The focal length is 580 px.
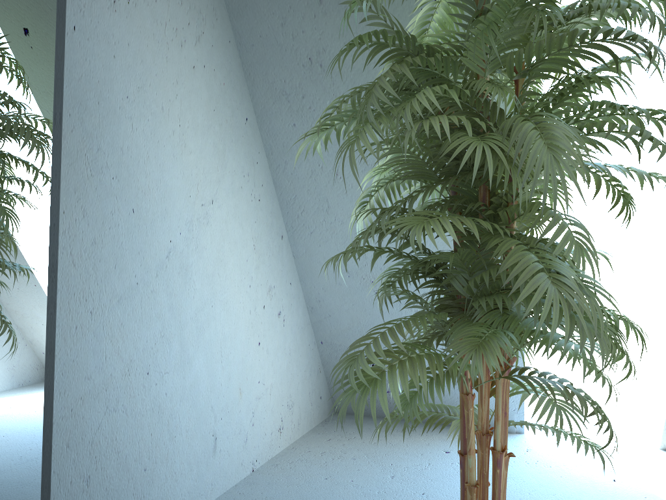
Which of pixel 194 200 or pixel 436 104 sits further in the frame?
pixel 194 200

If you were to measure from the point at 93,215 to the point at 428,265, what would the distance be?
93cm

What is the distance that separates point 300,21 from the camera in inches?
87.4

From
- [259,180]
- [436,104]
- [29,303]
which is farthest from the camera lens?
[259,180]

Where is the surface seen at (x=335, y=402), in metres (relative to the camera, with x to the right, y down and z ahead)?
(0.01, 0.31, 1.19)

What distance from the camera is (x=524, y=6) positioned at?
1320mm

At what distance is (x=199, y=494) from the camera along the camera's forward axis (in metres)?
2.14

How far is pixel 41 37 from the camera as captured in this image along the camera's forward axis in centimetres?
145

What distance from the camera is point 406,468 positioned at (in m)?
2.63

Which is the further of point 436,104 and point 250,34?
point 250,34

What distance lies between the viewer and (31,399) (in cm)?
144

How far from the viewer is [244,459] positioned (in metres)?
2.47

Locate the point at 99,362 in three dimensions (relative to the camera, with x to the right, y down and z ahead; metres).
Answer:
(-0.66, 0.32, 1.64)

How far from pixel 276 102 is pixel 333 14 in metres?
0.46

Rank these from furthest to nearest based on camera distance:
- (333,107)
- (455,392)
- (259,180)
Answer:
(455,392) > (259,180) > (333,107)

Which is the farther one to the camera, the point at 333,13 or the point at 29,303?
the point at 333,13

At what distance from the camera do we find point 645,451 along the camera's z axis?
2.96 meters

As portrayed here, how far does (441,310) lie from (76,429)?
103cm

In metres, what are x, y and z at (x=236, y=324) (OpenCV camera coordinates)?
(-0.40, 0.31, 2.39)

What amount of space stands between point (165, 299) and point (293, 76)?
1.05 metres

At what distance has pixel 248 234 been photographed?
2.47 metres

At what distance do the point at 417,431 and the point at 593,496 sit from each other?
104 centimetres

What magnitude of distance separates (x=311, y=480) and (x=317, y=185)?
1.29m
